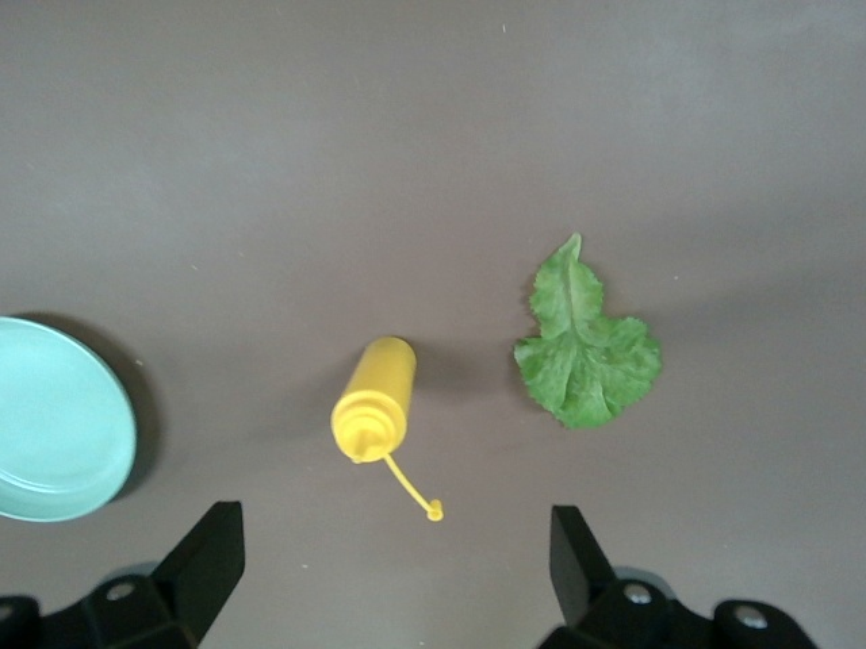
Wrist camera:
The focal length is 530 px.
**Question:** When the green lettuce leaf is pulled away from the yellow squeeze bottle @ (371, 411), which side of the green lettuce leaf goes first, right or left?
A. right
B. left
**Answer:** A

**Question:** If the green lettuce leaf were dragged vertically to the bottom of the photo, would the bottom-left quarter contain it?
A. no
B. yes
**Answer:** A

